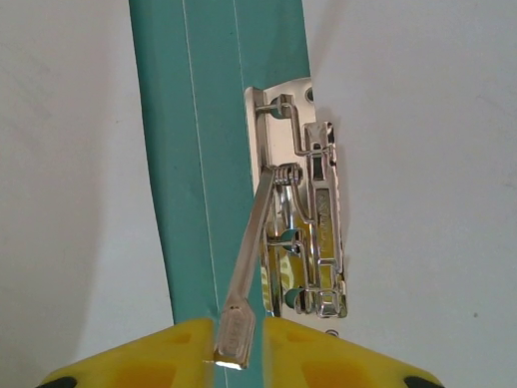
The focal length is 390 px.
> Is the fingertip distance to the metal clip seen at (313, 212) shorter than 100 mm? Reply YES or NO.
YES.
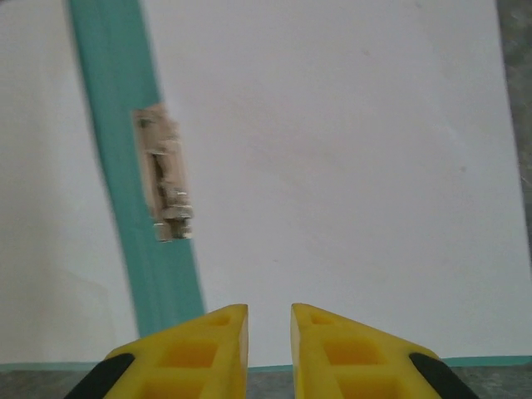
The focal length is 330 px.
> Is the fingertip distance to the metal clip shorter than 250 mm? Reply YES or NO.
YES.
